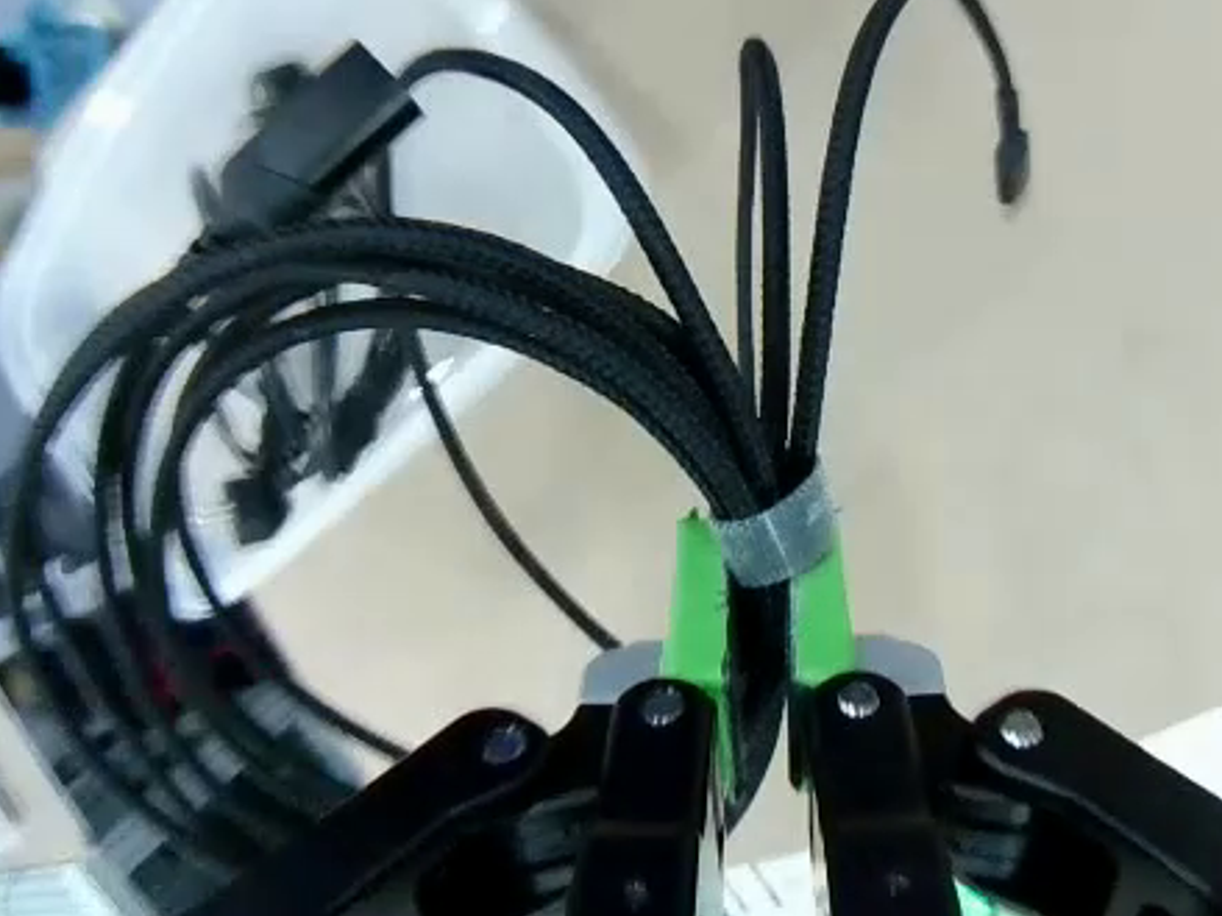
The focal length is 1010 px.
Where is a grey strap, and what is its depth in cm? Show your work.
Pixel: (775, 544)
Edge pixels: (728, 564), (833, 507)
Size in the image = √((833 − 728)² + (564 − 507)²) = 119 px
Physical size ≈ 1.6 cm
Depth = focal length × physical size / size in the image = 1010 × 1.6 / 119 = 13.6 cm
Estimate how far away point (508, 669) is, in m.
0.531
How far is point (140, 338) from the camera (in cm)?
13.6
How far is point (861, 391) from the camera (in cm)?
45.5
